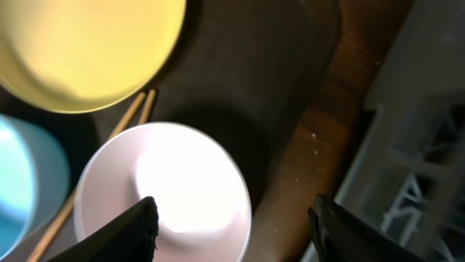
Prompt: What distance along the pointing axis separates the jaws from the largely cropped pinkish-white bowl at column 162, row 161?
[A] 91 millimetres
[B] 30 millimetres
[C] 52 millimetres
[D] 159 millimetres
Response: [A] 91 millimetres

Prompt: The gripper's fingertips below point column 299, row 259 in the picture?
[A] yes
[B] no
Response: [B] no

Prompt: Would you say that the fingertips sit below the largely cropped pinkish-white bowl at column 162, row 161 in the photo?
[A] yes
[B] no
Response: [A] yes

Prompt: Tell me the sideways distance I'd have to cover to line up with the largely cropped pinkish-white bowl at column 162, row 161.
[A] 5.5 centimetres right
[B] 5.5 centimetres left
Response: [B] 5.5 centimetres left

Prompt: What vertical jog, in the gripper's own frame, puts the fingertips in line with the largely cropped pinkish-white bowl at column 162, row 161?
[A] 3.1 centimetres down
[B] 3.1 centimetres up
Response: [A] 3.1 centimetres down

